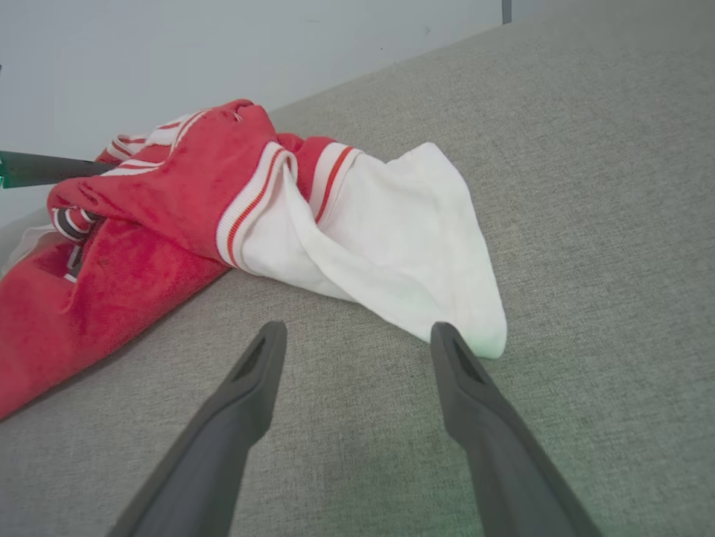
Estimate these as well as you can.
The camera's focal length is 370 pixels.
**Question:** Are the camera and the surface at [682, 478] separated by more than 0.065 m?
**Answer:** yes

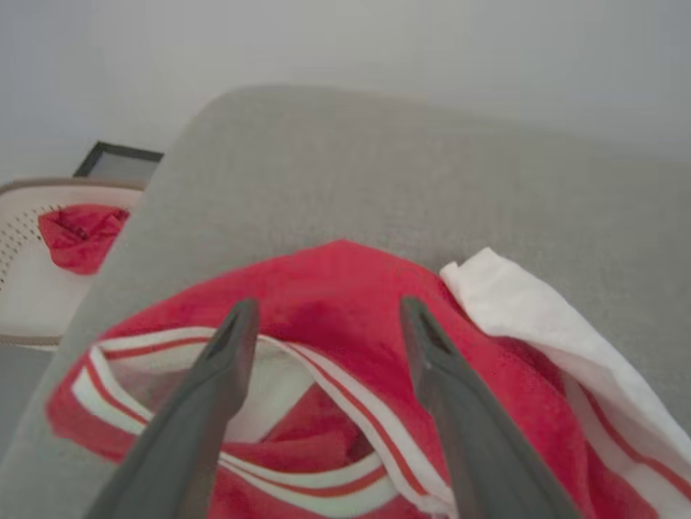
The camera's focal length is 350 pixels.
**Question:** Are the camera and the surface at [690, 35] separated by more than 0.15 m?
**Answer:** yes

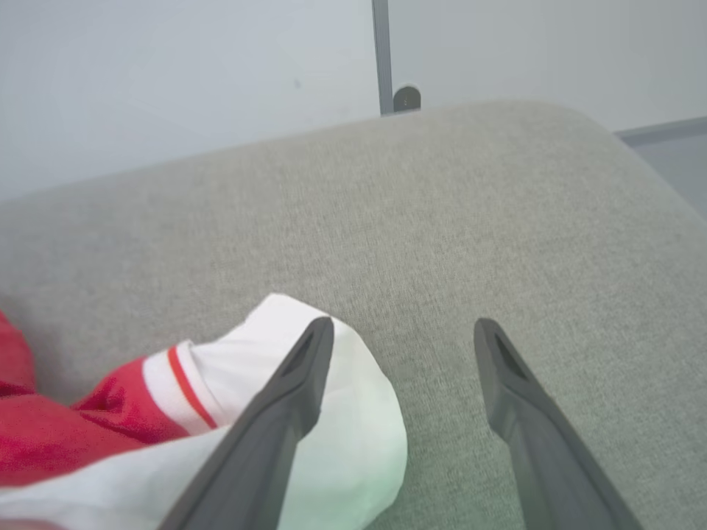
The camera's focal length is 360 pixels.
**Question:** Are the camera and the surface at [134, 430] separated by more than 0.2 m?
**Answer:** no

